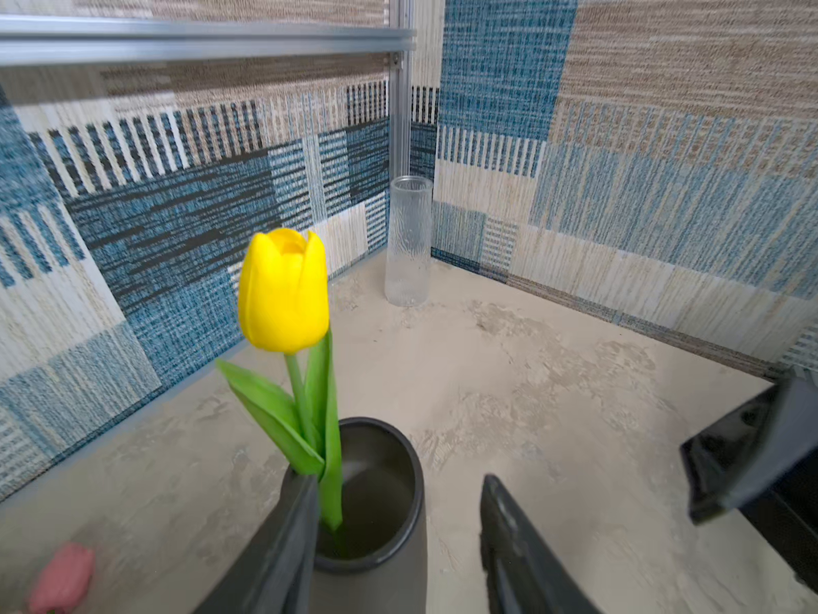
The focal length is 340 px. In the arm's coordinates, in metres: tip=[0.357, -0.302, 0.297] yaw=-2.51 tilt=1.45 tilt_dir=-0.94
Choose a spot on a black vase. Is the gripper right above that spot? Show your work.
Black vase: pixel (371, 561)
Spot straight below the gripper: below the image
Gap right in the image ≈ -0.010 m
Gap up in the image ≈ 0.011 m
Image right, in the arm's axes = (cos(yaw), sin(yaw)) = (cos(-2.51), sin(-2.51)) = (-0.807, -0.590)
Image up, in the arm's axes = (-sin(yaw), cos(yaw)) = (0.590, -0.807)
Move = gap right * image right + gap up * image up = -0.010 * (-0.807, -0.590) + 0.011 * (0.590, -0.807) = (0.015, -0.003) m
Target = tip + move = (0.357, -0.302) + (0.015, -0.003) = (0.372, -0.305) m
Distance to move = sqrt(0.015^2 + (-0.003)^2) = 0.015 m
Lined up (within 0.02 m)? 0.015 < 0.02, so yes
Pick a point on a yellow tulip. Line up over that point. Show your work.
Yellow tulip: pixel (283, 297)
Spot straight below the gripper: below the image
Gap right in the image ≈ -0.039 m
Gap up in the image ≈ 0.056 m
Image right, in the arm's axes = (cos(yaw), sin(yaw)) = (cos(-2.51), sin(-2.51)) = (-0.807, -0.590)
Image up, in the arm's axes = (-sin(yaw), cos(yaw)) = (0.590, -0.807)
Move = gap right * image right + gap up * image up = -0.039 * (-0.807, -0.590) + 0.056 * (0.590, -0.807) = (0.065, -0.022) m
Target = tip + move = (0.357, -0.302) + (0.065, -0.022) = (0.422, -0.324) m
Distance to move = sqrt(0.065^2 + (-0.022)^2) = 0.069 m
Lined up before moving (within 0.02 m)? 0.069 >= 0.02, so no
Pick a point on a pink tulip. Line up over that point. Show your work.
Pink tulip: pixel (58, 593)
Spot straight below the gripper: below the image
Gap right in the image ≈ -0.278 m
Gap up in the image ≈ 0.061 m
Image right, in the arm's axes = (cos(yaw), sin(yaw)) = (cos(-2.51), sin(-2.51)) = (-0.807, -0.590)
Image up, in the arm's axes = (-sin(yaw), cos(yaw)) = (0.590, -0.807)
Move = gap right * image right + gap up * image up = -0.278 * (-0.807, -0.590) + 0.061 * (0.590, -0.807) = (0.260, 0.115) m
Target = tip + move = (0.357, -0.302) + (0.260, 0.115) = (0.617, -0.187) m
Distance to move = sqrt(0.260^2 + 0.115^2) = 0.284 m
Lined up before moving (within 0.02 m)? 0.284 >= 0.02, so no
